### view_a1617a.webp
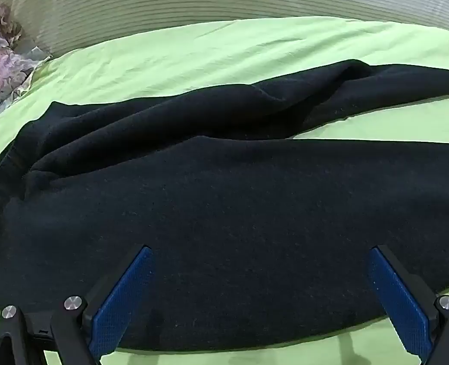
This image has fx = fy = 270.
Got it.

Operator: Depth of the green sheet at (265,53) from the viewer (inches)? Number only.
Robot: 17.1
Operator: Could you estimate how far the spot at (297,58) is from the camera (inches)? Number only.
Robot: 16.0
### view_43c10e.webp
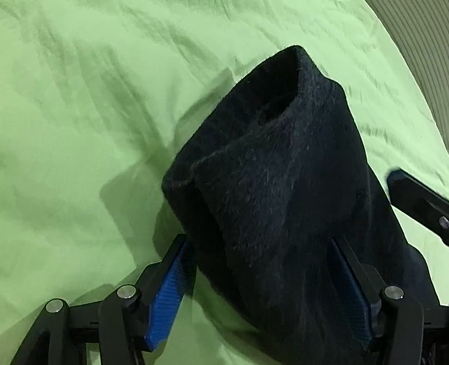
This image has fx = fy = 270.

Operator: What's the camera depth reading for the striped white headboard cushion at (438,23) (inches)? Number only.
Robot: 12.6
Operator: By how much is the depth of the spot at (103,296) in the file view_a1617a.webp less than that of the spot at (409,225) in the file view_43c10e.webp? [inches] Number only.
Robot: 7.5
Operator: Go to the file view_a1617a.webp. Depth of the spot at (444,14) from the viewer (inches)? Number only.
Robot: 18.1
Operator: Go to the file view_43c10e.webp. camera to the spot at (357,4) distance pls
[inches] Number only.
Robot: 14.4
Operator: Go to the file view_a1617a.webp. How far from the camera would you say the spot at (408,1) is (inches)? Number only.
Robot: 18.1
